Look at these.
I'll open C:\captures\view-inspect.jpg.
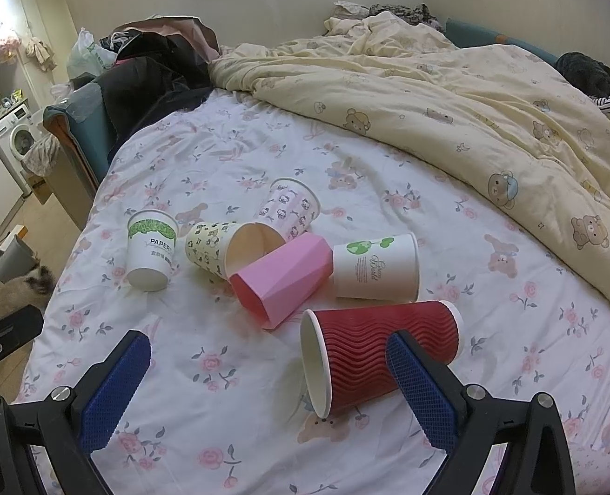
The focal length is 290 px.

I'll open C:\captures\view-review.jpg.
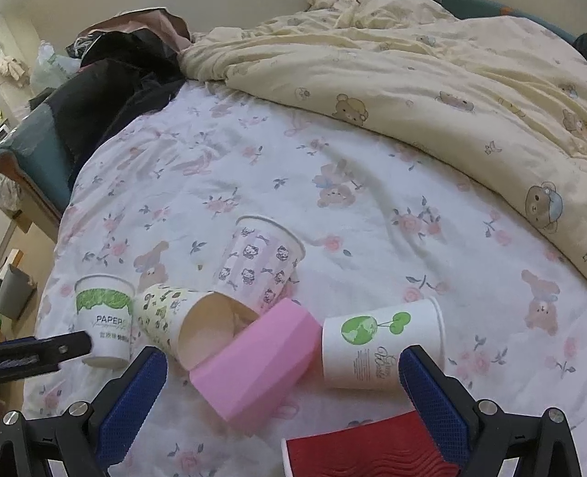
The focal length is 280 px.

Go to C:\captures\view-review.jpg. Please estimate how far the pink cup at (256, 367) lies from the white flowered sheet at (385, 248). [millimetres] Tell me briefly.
roughly 175 mm
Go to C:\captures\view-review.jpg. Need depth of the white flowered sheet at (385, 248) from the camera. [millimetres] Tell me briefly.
Depth: 277 mm.
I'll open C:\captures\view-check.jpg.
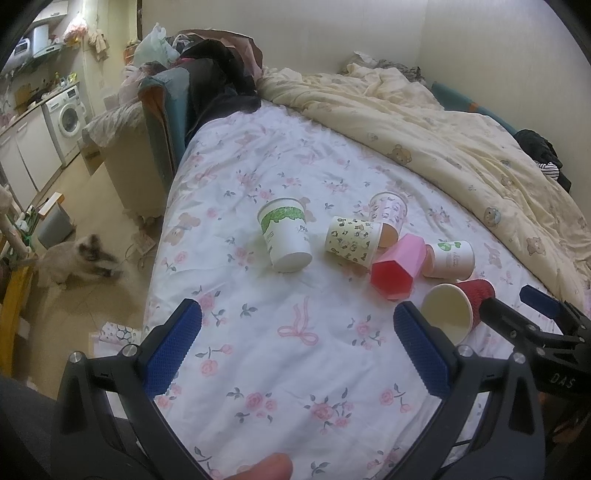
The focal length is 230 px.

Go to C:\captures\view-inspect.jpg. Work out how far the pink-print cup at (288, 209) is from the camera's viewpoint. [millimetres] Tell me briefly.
That's 316 mm.
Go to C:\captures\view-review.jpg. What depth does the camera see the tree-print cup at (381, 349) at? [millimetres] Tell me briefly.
The depth is 164 mm.
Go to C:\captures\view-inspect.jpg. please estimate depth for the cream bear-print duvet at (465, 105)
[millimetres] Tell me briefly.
About 461 mm.
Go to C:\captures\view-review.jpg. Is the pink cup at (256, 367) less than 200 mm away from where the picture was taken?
yes
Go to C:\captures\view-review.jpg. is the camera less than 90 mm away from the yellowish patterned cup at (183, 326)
no
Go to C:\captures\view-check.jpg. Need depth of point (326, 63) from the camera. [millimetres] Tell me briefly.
The camera is 1238 mm from point (326, 63).
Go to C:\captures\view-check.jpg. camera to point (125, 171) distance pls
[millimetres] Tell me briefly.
That's 651 mm.
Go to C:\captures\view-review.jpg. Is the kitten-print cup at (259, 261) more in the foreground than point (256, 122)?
yes
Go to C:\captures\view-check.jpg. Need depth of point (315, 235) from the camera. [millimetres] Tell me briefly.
Roughly 363 mm.
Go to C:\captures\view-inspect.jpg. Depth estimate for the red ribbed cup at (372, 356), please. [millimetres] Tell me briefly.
Roughly 183 mm from the viewpoint.
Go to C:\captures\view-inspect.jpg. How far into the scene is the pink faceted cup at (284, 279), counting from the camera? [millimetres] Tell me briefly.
It's about 256 mm away.
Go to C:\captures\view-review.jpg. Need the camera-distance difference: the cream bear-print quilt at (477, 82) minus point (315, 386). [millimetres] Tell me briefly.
Estimated 141 mm.
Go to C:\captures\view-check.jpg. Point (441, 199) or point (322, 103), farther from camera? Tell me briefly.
It's point (322, 103).
